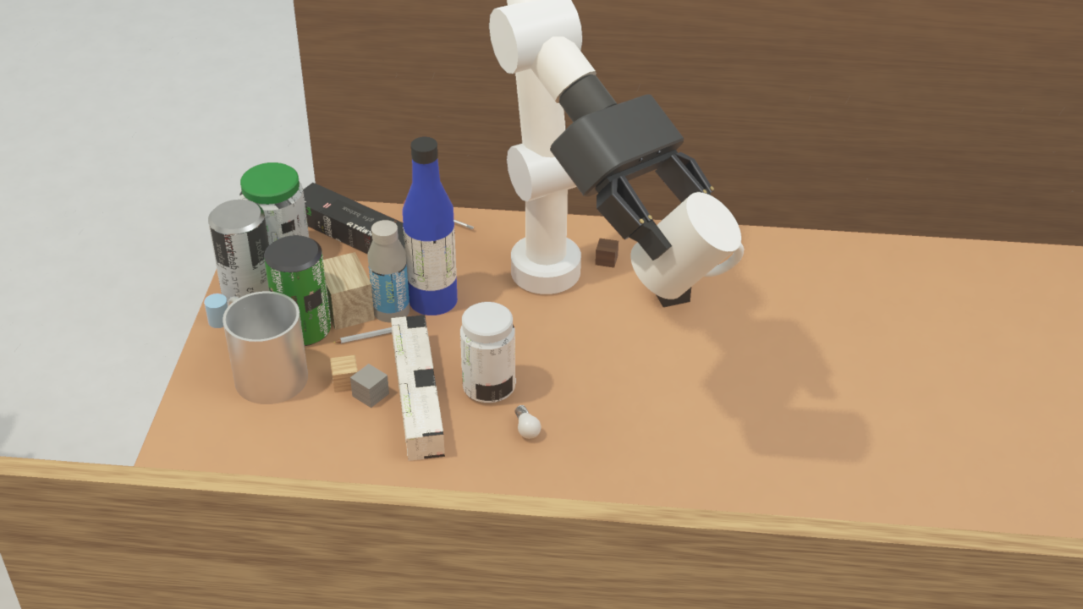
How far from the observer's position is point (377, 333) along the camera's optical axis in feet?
5.651

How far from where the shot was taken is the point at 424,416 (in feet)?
5.166

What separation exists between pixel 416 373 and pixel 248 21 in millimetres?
2636

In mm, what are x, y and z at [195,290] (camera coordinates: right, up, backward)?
(-754, 30, -3150)

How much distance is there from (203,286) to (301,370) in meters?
1.593

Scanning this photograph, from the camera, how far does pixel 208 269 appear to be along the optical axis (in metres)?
3.205

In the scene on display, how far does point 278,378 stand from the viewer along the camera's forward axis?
63.69 inches

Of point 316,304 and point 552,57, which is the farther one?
point 316,304

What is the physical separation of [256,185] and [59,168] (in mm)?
1942

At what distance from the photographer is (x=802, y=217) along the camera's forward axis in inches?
91.48

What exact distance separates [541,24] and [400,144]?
2.962 feet

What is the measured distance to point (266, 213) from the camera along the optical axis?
5.704ft

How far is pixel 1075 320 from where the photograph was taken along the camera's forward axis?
1.754 metres

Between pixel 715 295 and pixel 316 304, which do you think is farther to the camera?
pixel 715 295

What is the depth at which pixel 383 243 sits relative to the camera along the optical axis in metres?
1.674

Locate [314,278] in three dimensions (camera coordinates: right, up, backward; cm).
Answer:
(-26.0, 3.0, -165.3)

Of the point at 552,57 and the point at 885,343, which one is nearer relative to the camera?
the point at 552,57
